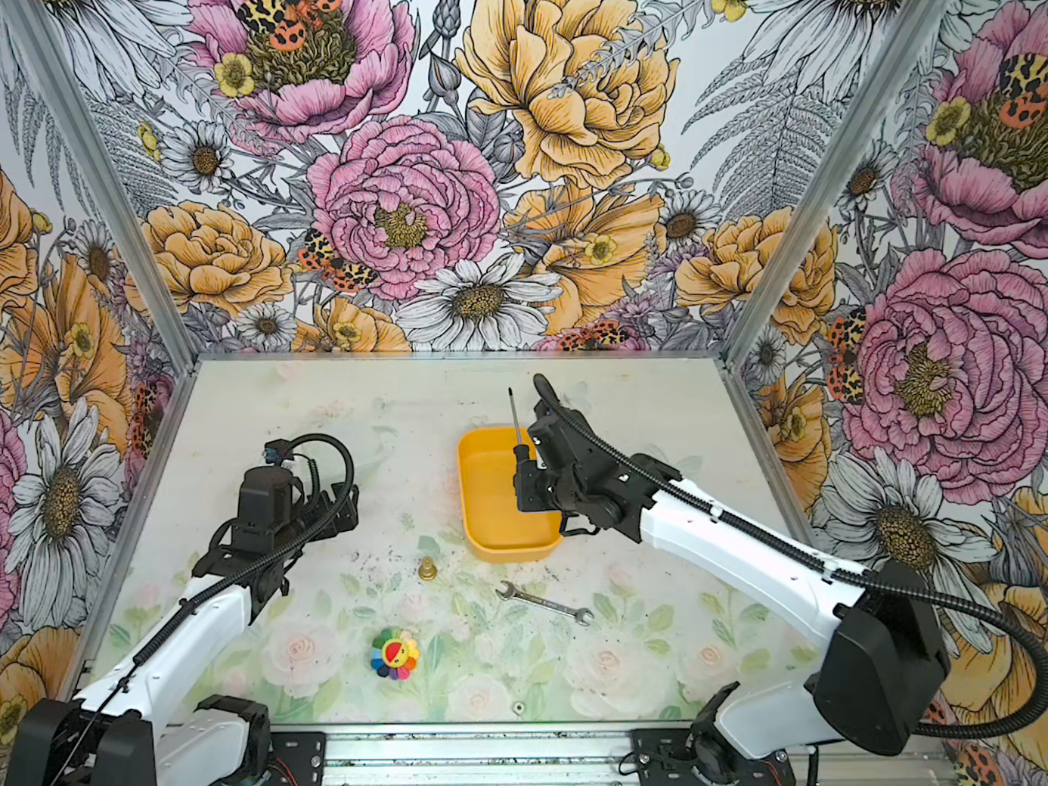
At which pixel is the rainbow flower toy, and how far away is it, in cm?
(396, 651), 83.4 cm
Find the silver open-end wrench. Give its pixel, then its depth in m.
(510, 591), 0.903 m
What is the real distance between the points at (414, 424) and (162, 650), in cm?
68.2
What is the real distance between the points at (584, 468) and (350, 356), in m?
0.767
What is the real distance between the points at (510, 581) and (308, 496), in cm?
35.9
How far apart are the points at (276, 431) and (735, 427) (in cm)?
90.3
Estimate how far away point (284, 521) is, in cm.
68.9
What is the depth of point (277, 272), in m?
1.119
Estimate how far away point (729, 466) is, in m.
1.072
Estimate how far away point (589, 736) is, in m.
0.785
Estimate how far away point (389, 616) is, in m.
0.883
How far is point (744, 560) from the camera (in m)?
0.499
